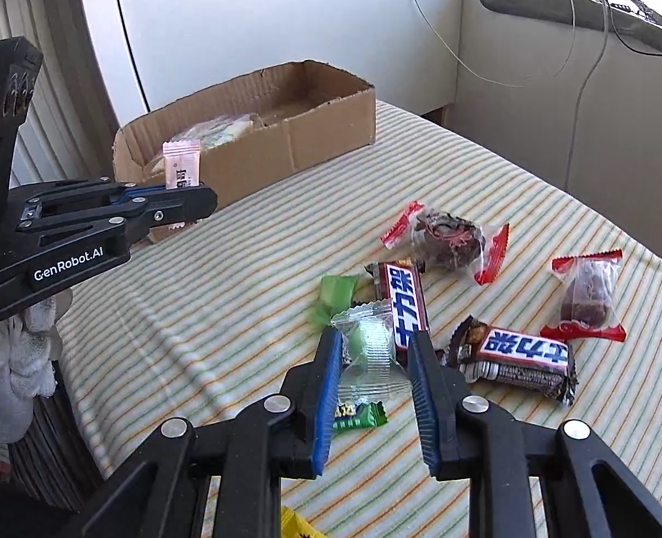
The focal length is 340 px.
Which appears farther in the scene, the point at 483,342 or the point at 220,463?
the point at 483,342

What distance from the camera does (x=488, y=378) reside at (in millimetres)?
159

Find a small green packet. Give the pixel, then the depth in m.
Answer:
(361, 416), 0.162 m

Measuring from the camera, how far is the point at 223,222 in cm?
28.1

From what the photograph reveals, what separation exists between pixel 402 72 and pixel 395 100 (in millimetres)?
57

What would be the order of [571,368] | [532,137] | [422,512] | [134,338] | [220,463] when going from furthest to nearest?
[532,137] → [134,338] → [571,368] → [422,512] → [220,463]

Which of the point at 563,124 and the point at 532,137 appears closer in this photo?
the point at 563,124

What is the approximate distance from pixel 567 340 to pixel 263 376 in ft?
0.610

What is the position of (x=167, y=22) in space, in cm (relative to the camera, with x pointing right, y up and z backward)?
(-20.0, 27.6, -28.2)

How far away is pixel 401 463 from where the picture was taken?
0.485 feet

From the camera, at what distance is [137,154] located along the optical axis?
1.144ft

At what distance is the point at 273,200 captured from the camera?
29.3 centimetres

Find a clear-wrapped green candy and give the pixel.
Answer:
(369, 347)

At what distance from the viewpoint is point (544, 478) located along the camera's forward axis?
57mm

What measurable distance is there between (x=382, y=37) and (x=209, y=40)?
29.5cm

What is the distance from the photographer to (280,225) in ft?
0.883

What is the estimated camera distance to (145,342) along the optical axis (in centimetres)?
20.7

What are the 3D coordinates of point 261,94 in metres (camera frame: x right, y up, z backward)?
(-0.096, 0.224, -0.394)

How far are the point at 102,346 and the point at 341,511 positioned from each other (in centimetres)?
19.8
